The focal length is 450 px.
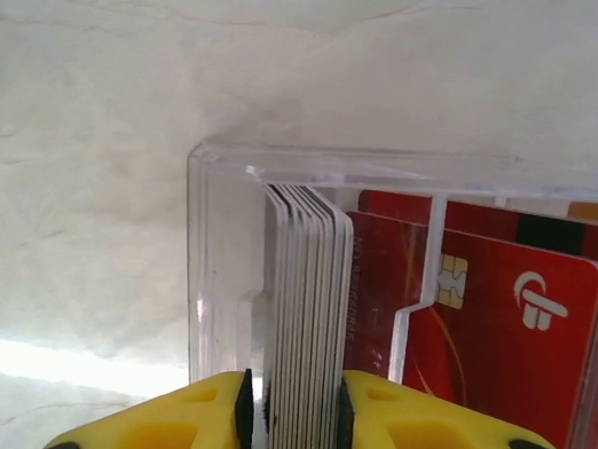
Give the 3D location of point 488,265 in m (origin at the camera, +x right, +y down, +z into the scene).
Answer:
(0.045, 0.010, 0.107)

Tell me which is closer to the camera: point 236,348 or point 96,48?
point 96,48

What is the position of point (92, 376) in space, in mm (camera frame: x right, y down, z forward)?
(-64, 47, 137)

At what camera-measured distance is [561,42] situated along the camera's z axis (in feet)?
0.427

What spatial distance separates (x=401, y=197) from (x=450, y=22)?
5.1 centimetres

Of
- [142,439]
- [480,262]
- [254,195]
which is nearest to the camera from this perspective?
[142,439]

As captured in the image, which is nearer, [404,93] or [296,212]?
[296,212]

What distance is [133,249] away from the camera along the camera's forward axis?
130 millimetres

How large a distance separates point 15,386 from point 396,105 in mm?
143

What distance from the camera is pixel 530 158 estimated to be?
5.38 inches

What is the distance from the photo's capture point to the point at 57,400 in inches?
5.41

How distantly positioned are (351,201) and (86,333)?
0.089 m

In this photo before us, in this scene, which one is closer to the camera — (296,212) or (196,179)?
(296,212)

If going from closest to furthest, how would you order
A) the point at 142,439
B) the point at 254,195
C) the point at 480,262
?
the point at 142,439, the point at 480,262, the point at 254,195

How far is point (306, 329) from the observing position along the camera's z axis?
0.079 metres

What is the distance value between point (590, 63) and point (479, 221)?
0.207ft

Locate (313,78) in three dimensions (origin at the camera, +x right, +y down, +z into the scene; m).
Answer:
(0.004, -0.040, 0.125)

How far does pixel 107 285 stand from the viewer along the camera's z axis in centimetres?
13.1

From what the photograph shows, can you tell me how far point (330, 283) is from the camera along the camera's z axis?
80 mm

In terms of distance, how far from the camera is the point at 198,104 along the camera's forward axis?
0.123 m

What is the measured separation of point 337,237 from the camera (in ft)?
0.256

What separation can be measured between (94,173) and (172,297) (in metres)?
0.042

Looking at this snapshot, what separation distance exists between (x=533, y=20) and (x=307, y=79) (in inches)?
2.59
